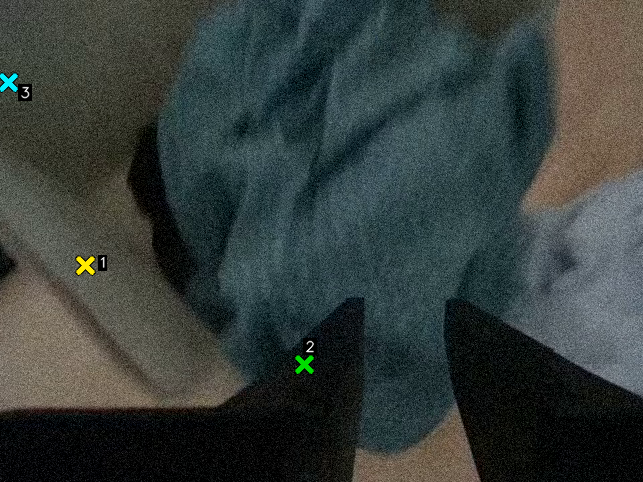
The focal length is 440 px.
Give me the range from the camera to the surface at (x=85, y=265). Around 0.215 m
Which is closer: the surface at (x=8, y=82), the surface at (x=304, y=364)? The surface at (x=304, y=364)
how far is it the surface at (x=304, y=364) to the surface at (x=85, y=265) Around 0.179 m
